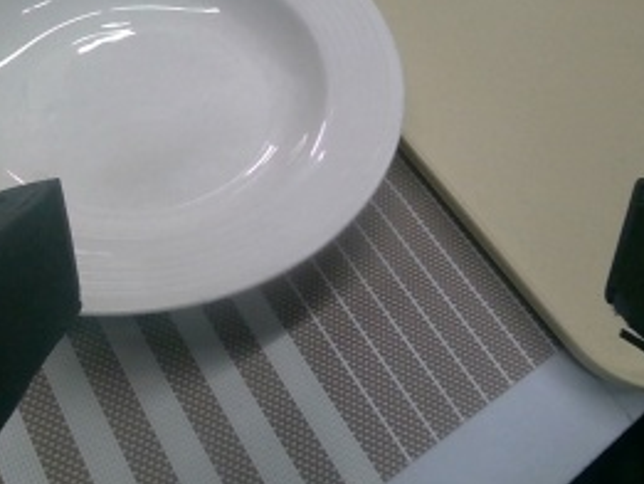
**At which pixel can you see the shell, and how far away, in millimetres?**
I can't spot any shell.

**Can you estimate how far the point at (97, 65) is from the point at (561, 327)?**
224 millimetres

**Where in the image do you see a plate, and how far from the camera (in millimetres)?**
(107, 100), 228 millimetres

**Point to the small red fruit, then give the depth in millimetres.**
There isn't a small red fruit in this view.

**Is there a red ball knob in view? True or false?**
False

